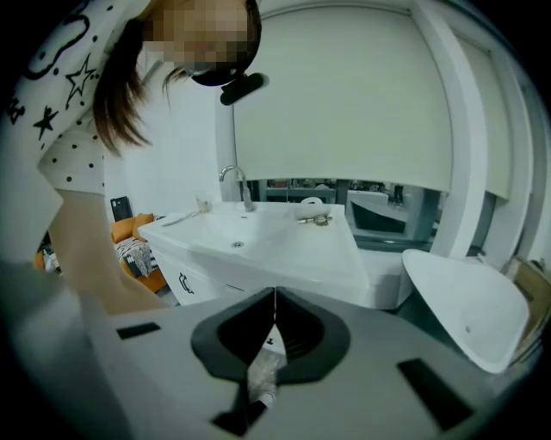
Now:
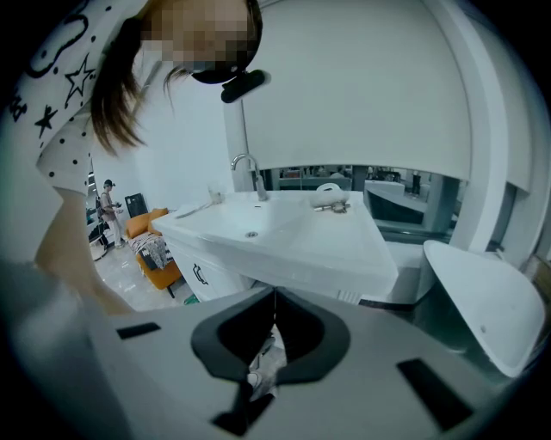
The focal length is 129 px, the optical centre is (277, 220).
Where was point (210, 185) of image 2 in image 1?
[198, 193]
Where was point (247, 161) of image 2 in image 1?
[235, 172]
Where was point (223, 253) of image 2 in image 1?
[210, 264]
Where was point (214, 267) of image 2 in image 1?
[201, 277]
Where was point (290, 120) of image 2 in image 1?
[279, 134]
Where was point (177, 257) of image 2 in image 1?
[163, 265]
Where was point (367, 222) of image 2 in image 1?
[346, 235]
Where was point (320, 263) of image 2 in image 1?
[300, 275]
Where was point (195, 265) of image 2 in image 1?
[181, 274]
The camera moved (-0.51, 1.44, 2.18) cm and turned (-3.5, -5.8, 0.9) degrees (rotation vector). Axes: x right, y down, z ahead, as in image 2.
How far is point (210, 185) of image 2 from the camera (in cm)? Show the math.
Same point in image 1: (198, 193)
Lens distortion: too large to triangulate
Estimated depth ≈ 79.2 cm
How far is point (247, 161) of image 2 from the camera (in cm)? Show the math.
Same point in image 1: (235, 172)
Lens distortion: small
Without the rotation = (235, 172) rotated by (3.5, 5.8, -0.9) degrees = (247, 165)
Parallax in y = 165 − 161 = 4 px, too small to triangulate
Estimated depth ≈ 95.1 cm
